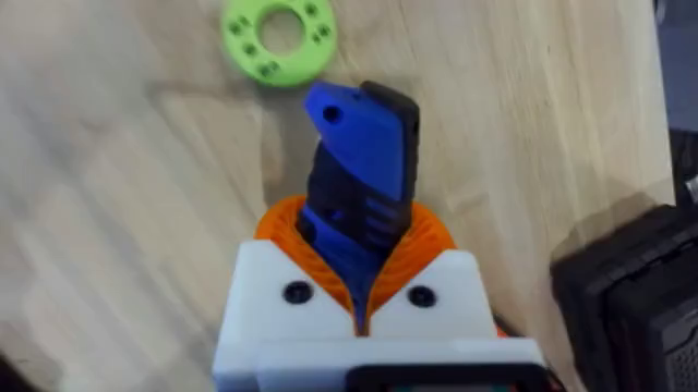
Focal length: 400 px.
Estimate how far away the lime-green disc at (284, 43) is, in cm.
31.1
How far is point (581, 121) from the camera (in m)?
0.419
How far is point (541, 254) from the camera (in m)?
0.458
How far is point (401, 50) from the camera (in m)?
0.357
